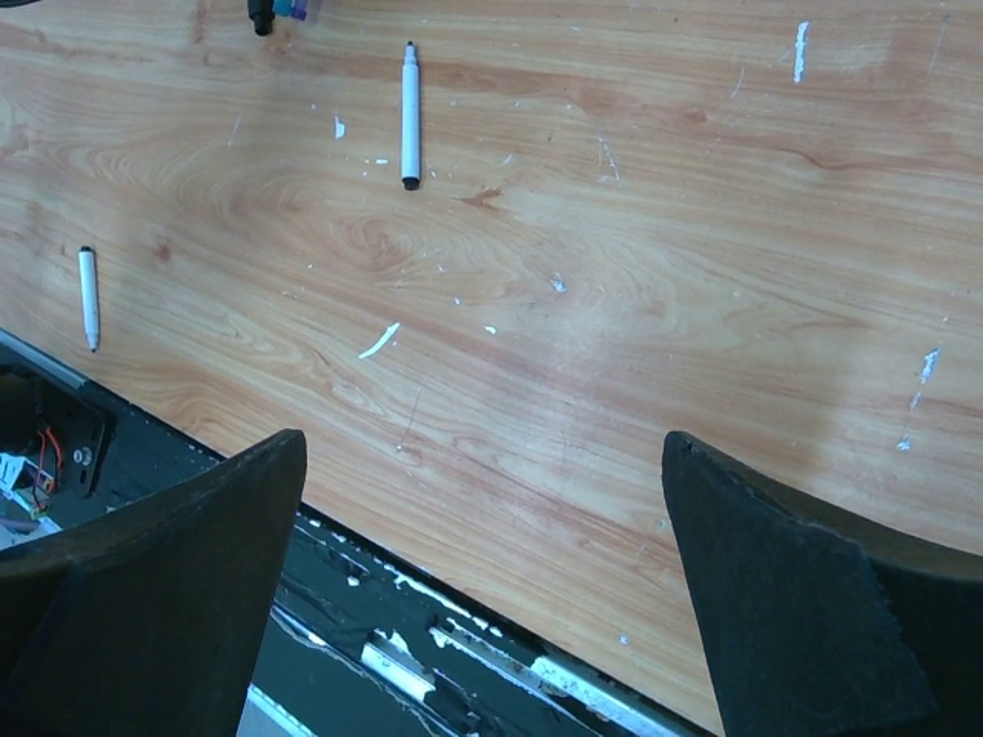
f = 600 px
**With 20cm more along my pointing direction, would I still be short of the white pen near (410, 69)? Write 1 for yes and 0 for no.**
1

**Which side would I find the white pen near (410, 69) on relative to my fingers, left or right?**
left

